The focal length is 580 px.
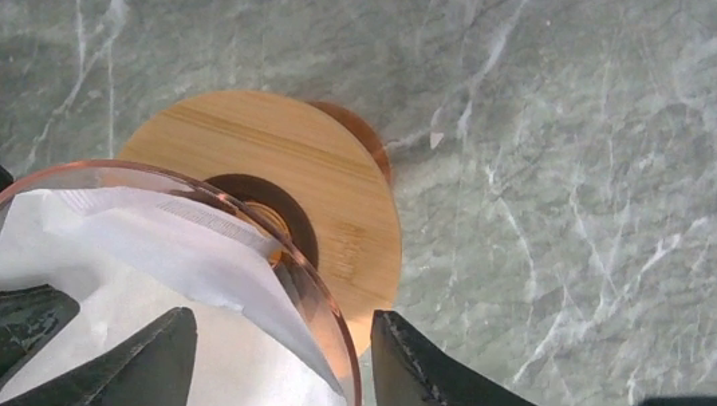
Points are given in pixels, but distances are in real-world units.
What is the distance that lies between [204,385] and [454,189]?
0.230m

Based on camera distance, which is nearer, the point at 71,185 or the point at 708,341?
the point at 71,185

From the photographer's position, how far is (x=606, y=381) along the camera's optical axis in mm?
355

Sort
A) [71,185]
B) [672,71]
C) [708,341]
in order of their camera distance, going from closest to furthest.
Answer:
[71,185], [672,71], [708,341]

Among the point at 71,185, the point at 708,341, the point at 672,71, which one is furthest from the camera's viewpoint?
the point at 708,341

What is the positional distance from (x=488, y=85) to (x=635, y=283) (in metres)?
0.140

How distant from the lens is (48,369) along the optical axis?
149 millimetres

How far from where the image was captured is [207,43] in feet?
1.136

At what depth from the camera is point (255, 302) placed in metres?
0.129

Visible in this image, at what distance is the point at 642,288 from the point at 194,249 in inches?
11.54

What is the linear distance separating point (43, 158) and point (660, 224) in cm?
38.1

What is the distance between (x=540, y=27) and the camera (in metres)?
0.323

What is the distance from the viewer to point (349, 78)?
0.340 meters

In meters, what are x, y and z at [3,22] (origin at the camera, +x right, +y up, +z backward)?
(-0.227, 0.116, -0.359)

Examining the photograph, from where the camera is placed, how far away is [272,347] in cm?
13.6

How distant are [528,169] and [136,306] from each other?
0.253 metres

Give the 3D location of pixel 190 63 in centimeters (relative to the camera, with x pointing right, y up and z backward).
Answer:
(-10.2, 8.4, -35.0)

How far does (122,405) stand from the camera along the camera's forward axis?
0.085 meters

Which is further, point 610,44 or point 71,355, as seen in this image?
point 610,44

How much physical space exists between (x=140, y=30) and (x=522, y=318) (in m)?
0.289

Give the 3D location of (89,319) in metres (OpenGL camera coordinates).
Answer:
(-0.071, -0.031, -0.145)

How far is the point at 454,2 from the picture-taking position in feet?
1.067
